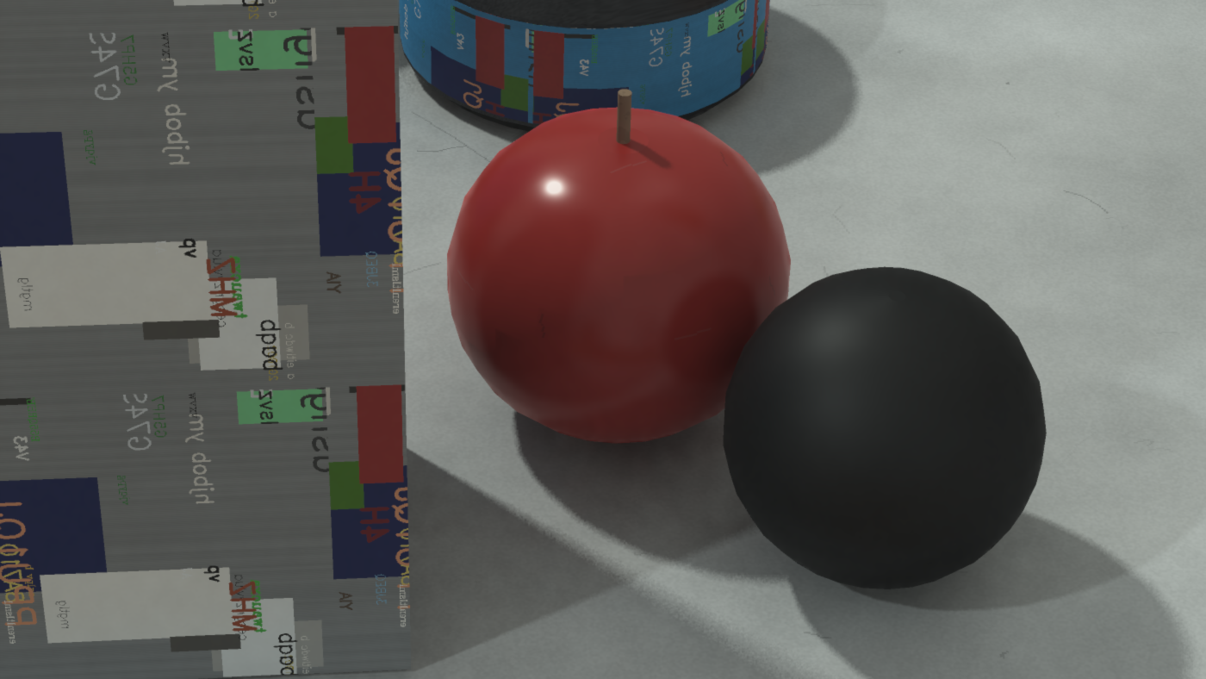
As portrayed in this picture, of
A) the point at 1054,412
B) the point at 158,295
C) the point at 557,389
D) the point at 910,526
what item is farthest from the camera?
the point at 1054,412

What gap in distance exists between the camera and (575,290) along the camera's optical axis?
19.82 inches

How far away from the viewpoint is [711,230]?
1.668 ft

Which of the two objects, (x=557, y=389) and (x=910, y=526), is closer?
(x=910, y=526)

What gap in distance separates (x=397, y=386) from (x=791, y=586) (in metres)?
0.10

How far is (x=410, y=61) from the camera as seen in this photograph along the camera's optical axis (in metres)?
0.64

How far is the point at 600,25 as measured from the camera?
1.995 feet

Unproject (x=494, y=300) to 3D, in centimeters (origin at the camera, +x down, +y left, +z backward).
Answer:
(-0.7, 2.0, -51.2)

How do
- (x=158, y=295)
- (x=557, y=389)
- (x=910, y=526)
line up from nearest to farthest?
(x=158, y=295) < (x=910, y=526) < (x=557, y=389)

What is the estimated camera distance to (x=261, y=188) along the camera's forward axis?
42.7 cm

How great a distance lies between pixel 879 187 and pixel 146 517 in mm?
214

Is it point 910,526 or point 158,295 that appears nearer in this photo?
point 158,295

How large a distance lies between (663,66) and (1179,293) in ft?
0.40

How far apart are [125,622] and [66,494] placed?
0.03 metres

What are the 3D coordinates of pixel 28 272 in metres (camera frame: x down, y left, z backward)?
(-0.010, 0.088, -0.432)

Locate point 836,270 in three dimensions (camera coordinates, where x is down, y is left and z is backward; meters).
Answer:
(-0.014, -0.049, -0.590)

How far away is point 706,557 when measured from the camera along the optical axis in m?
0.52

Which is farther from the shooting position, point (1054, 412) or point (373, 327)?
point (1054, 412)

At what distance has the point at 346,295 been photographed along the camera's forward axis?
1.444 feet

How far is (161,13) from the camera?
1.338 feet

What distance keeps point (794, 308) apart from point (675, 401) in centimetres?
3.6

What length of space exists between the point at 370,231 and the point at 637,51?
0.19 m

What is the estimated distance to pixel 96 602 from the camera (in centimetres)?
47.2
